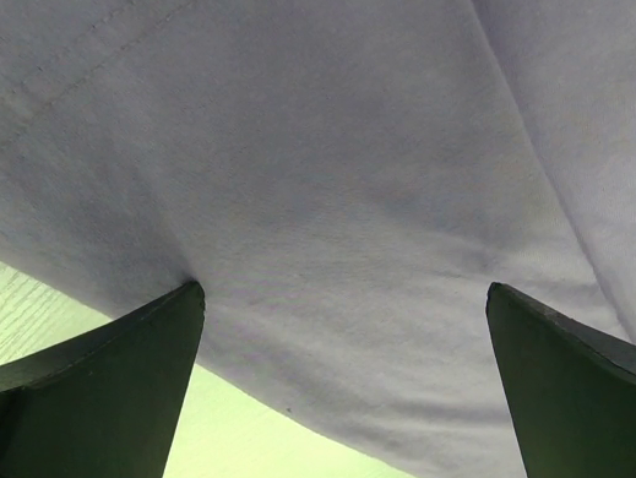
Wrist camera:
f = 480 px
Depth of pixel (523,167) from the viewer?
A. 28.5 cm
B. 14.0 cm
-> B. 14.0 cm
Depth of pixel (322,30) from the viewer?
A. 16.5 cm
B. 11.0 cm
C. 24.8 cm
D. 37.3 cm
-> B. 11.0 cm
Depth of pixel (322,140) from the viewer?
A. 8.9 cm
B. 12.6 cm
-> B. 12.6 cm
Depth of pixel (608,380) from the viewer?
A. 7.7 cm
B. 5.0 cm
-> A. 7.7 cm
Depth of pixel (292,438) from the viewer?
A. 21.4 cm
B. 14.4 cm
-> A. 21.4 cm
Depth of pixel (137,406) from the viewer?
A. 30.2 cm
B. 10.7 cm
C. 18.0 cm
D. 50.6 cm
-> B. 10.7 cm
